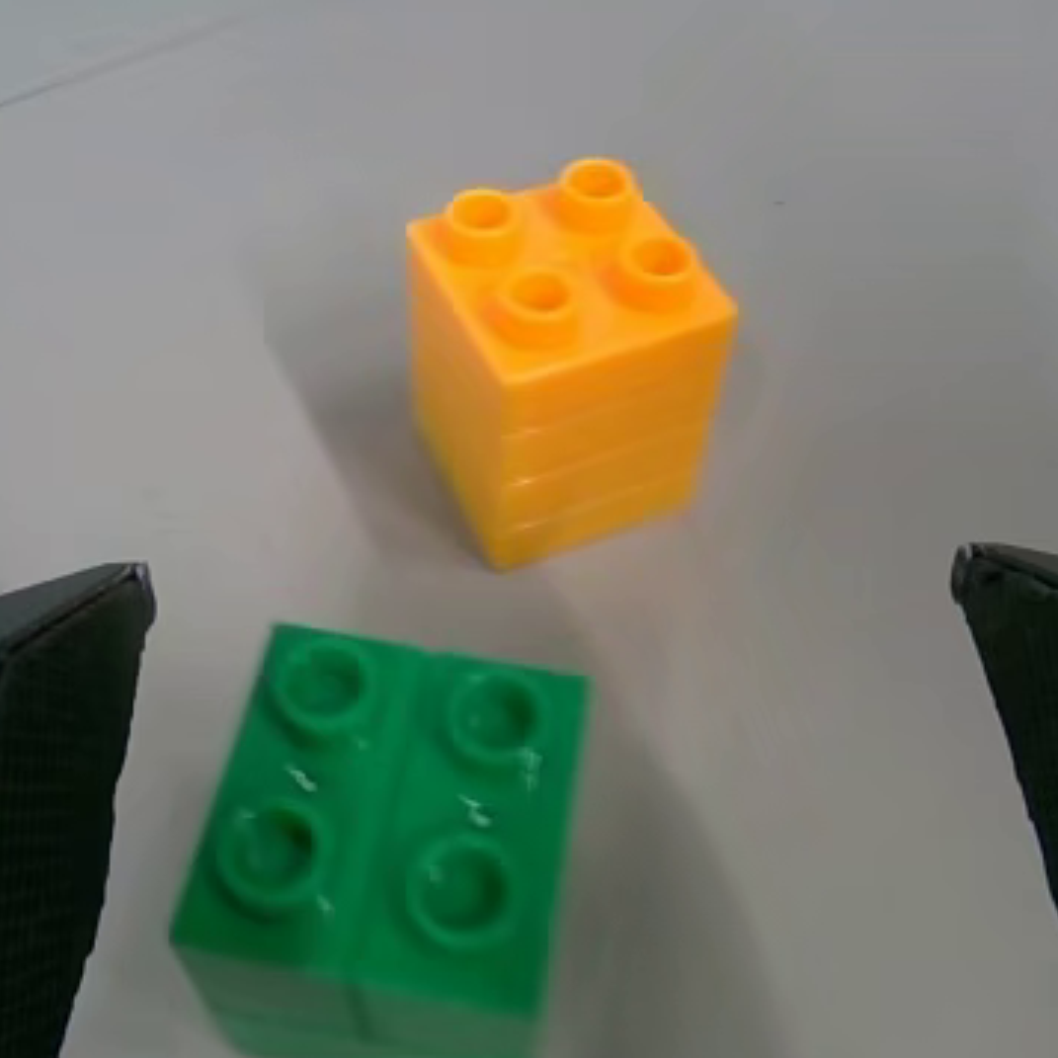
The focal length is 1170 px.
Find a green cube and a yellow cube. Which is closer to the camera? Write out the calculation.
Green cube: pixel (386, 857), depth ≈ 10.3 cm
Yellow cube: pixel (564, 357), depth ≈ 13.3 cm
Compare the depths: 10.3 < 13.3
Closer to the camera: green cube
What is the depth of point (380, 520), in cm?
16.5
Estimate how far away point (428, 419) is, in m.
0.165
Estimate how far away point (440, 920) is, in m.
0.100
